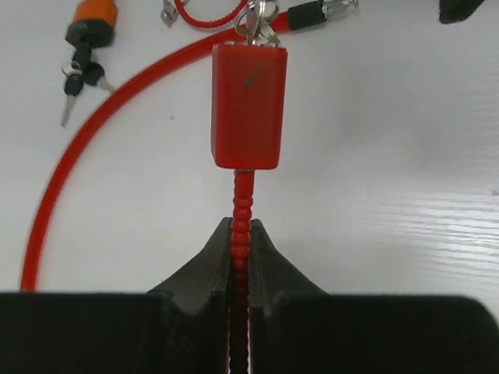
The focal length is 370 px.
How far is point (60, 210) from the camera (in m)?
0.329
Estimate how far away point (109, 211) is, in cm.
30.7
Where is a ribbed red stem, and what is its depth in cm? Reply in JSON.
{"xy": [243, 177], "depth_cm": 9.8}
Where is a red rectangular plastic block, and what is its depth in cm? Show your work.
Location: (249, 72)
Endpoints: (248, 169), (249, 46)
Span in pixels = sqrt((249 - 248)**2 + (169 - 46)**2) = 123 px
Physical span ~ 3.0 cm
Distance = focal length * physical span / span in pixels = 370 * 3.0 / 123 = 9.0 cm
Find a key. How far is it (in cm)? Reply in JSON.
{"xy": [73, 85], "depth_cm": 34.7}
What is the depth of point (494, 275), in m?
0.196
